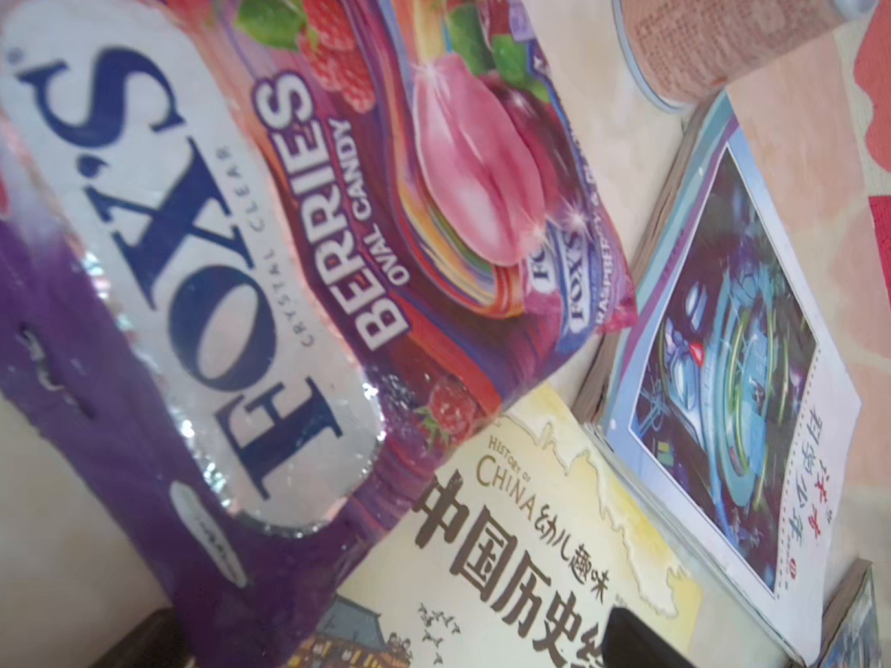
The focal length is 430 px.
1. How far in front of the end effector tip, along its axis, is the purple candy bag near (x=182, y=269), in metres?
0.014 metres
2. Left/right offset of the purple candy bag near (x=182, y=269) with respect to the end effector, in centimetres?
3.7 centimetres left
